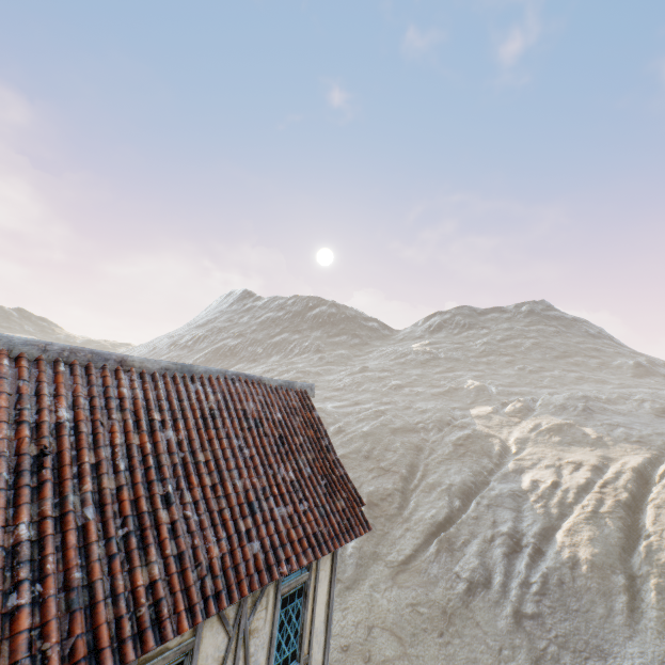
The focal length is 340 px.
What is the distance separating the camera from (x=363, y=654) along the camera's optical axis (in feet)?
59.8

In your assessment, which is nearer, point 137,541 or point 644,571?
point 137,541

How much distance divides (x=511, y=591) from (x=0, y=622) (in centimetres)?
2670

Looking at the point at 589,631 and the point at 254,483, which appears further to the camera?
the point at 589,631

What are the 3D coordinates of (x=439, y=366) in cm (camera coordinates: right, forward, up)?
(2320, 7415, -770)

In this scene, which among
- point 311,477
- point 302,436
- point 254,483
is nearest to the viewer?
point 254,483

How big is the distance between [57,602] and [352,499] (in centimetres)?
573

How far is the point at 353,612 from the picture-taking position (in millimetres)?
20763

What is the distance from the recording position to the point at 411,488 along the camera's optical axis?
107ft

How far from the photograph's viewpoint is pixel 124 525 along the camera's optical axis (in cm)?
413

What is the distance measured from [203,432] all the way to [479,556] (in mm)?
25345

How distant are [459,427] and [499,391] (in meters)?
18.4

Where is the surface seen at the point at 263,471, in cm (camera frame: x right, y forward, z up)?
(-131, 646, -265)

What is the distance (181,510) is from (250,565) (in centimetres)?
127

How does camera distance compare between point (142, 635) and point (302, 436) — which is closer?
point (142, 635)

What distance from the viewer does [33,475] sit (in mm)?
3851

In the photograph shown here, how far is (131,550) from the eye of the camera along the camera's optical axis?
3.99 m

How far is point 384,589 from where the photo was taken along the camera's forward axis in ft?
73.2

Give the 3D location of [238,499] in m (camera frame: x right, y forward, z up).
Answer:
(-1.54, 5.60, -2.75)

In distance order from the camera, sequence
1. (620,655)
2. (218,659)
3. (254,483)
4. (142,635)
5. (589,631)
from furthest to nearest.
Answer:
(589,631) > (620,655) > (254,483) > (218,659) > (142,635)

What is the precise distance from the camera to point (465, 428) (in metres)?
42.6

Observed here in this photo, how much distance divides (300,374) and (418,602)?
54454 mm

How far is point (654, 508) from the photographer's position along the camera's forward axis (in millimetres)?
25329
